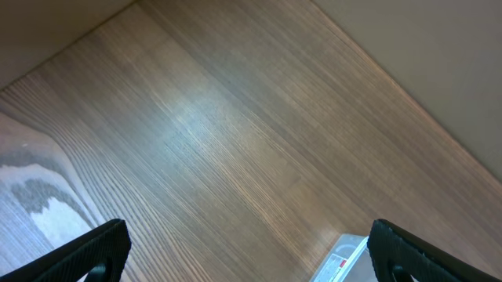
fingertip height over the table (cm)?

The tool tip's height over the table is 35.2 cm.

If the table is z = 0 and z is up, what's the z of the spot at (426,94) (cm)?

Measured up from the table, the spot at (426,94) is at 2.2 cm.

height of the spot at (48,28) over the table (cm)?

The spot at (48,28) is 5.1 cm above the table.

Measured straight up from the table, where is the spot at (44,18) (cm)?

Measured up from the table, the spot at (44,18) is at 6.9 cm.

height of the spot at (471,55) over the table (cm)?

Relative to the table, the height of the spot at (471,55) is 13.2 cm.

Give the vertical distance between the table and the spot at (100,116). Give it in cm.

The spot at (100,116) is 0.0 cm above the table.

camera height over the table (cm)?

The camera is 45.2 cm above the table.

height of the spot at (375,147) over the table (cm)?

The spot at (375,147) is 0.0 cm above the table.

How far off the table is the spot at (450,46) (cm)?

Relative to the table, the height of the spot at (450,46) is 12.1 cm.

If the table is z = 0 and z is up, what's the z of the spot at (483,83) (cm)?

Measured up from the table, the spot at (483,83) is at 11.3 cm.

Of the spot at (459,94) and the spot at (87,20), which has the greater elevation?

Of the spot at (459,94) and the spot at (87,20), the spot at (459,94) is higher.

